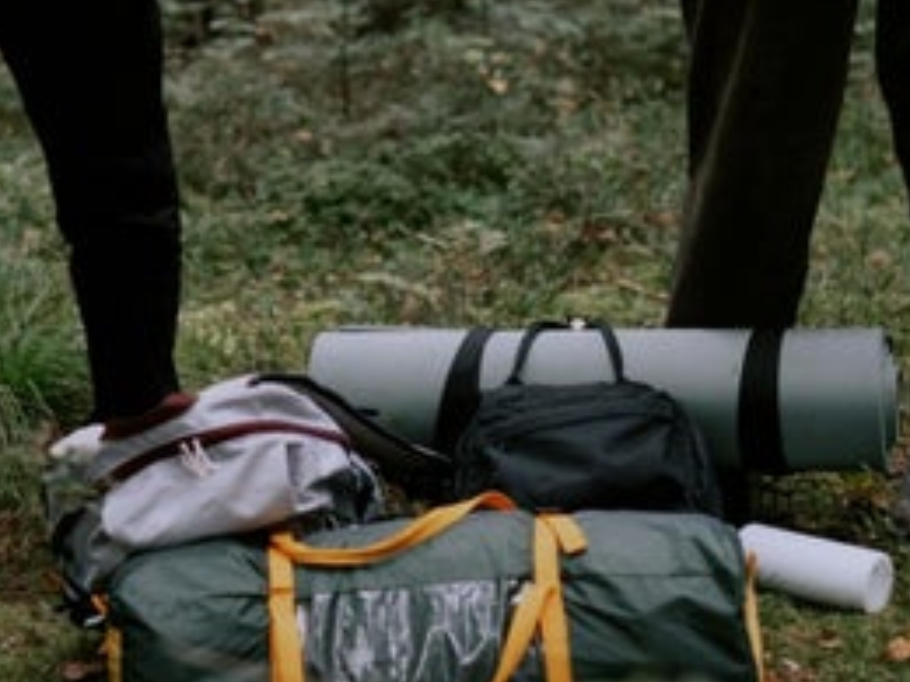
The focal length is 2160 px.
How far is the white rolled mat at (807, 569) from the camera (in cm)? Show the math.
Opposite edges: (743, 550), (895, 585)
Actual size ~ 23.4 cm
Size in the image = sqrt((895 - 743)**2 + (585 - 550)**2) = 156 px
Distance from the camera = focal length * actual size / size in the image = 2160 * 23.4 / 156 = 324.0 cm
